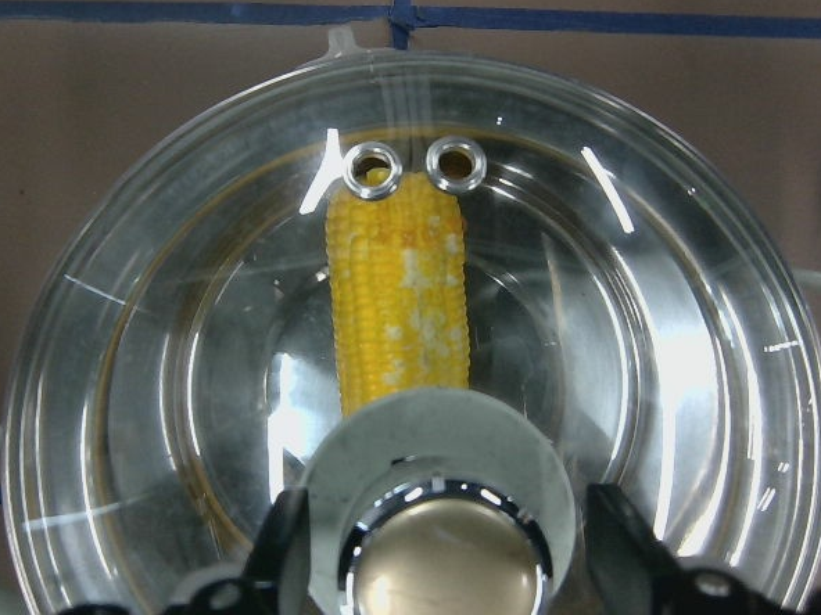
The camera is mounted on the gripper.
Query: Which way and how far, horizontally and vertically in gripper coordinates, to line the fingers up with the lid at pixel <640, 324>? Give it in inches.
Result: right: 3.1 and up: 1.3
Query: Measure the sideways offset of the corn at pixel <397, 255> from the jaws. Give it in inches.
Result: left: 0.5
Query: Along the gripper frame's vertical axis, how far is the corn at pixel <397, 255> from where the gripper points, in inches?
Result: up: 2.3
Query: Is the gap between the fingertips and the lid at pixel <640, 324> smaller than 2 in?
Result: No
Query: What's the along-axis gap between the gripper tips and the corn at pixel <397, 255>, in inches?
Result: 2.8
